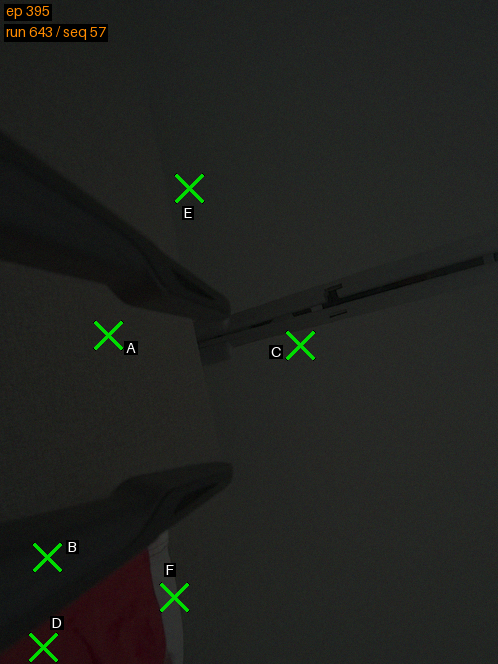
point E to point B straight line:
93 centimetres
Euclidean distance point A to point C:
49 centimetres
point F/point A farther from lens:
point A
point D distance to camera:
17 centimetres
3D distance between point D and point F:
10 centimetres
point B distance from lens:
5 centimetres
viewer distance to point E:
90 centimetres
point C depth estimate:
76 centimetres
